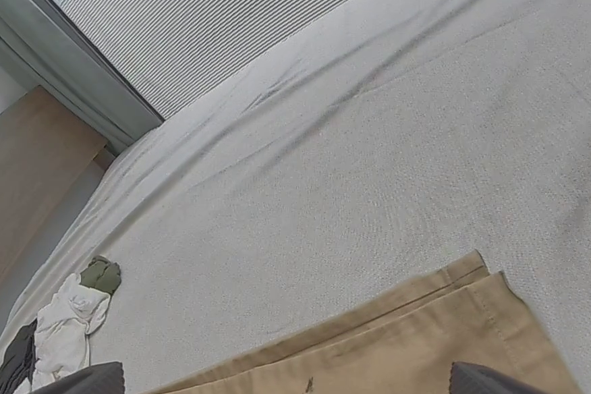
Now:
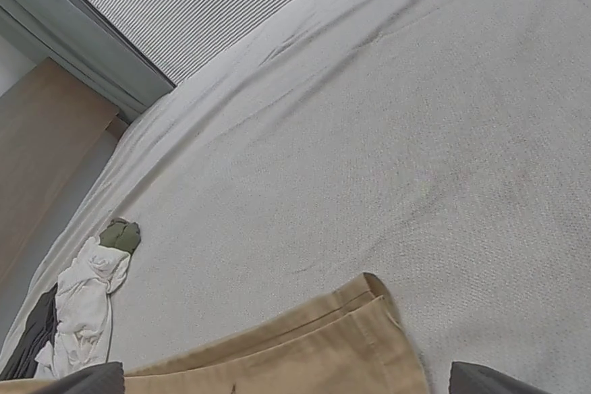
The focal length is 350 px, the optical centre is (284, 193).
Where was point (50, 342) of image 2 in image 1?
[28, 379]
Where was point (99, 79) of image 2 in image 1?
[88, 110]
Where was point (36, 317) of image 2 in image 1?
[15, 351]
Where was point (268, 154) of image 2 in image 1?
[248, 207]
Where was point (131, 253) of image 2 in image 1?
[110, 295]
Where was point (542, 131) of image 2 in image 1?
[507, 207]
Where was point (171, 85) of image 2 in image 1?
[159, 119]
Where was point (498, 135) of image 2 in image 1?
[465, 208]
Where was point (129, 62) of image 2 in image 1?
[119, 94]
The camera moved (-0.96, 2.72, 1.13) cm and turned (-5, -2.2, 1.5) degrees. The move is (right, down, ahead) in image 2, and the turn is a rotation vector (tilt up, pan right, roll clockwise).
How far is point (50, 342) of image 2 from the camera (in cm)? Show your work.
Same point in image 1: (28, 379)
Lens distortion: too large to triangulate
Depth ≈ 46.2 cm
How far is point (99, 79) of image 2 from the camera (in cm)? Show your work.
Same point in image 1: (88, 110)
Lens distortion: too large to triangulate
Depth ≈ 128.3 cm
